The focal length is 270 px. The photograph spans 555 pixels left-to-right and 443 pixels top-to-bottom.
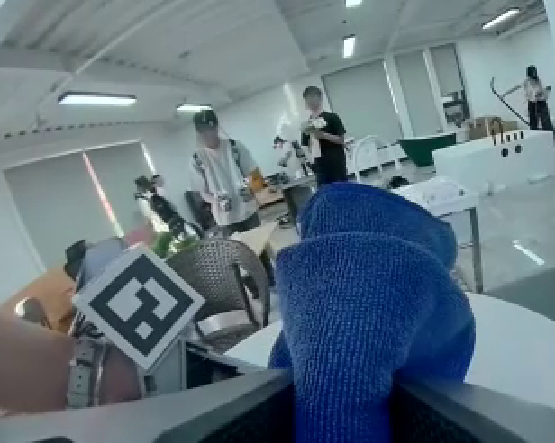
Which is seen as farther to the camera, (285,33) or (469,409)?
(285,33)

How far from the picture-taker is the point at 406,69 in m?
4.956

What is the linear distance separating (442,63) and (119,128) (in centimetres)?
676.0

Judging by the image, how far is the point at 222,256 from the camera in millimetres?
970

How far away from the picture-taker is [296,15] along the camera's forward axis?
10.509 ft

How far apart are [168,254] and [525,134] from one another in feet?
12.452

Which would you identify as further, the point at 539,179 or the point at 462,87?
the point at 462,87

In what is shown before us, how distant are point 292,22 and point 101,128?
3.840 metres

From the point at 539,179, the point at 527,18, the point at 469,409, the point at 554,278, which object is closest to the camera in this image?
the point at 469,409

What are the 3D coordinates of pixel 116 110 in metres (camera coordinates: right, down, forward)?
(-2.846, -1.886, 4.462)

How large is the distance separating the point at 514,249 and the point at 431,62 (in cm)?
501.6

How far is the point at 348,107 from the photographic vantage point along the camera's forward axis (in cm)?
547.7

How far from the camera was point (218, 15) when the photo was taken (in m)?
2.696

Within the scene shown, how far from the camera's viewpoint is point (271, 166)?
609.7 cm

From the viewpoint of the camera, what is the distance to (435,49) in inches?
182.28

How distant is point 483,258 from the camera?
171.3cm

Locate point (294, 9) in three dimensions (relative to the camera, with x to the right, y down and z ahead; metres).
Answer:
(0.088, -2.710, 3.046)

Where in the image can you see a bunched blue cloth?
(364, 343)
